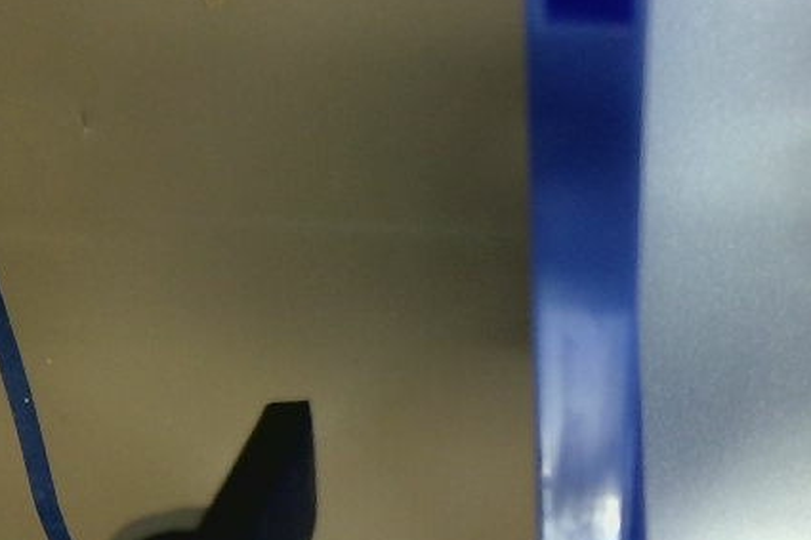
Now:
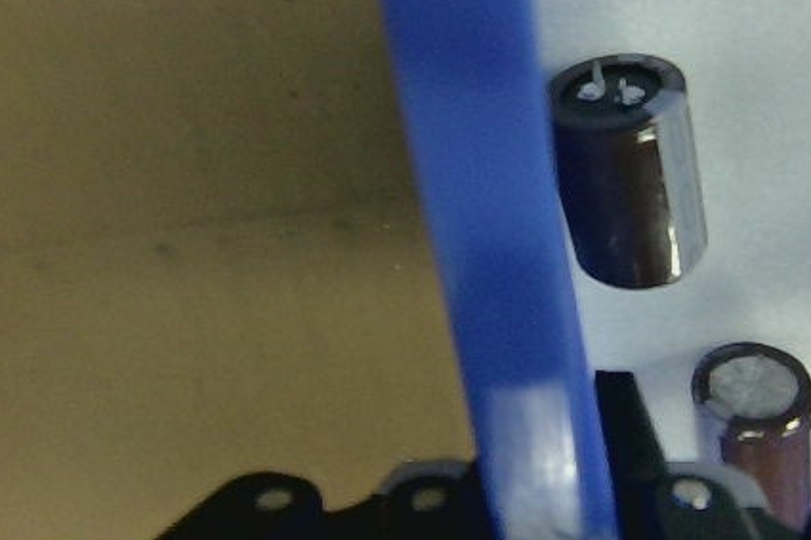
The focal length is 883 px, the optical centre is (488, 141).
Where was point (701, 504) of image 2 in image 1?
on the gripper
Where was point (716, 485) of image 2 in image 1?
on the gripper
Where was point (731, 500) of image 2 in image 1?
on the gripper
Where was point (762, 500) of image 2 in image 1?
on the gripper
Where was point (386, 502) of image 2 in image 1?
on the gripper
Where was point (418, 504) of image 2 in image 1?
on the gripper
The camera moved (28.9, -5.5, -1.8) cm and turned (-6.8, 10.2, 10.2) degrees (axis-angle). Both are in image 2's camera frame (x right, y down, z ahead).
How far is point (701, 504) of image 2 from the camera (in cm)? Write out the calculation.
In image 1: it moves with the camera, so can't triangulate
Depth ~ 10.9 cm
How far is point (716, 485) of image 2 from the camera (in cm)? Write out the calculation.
In image 1: it moves with the camera, so can't triangulate
Depth ~ 11.4 cm
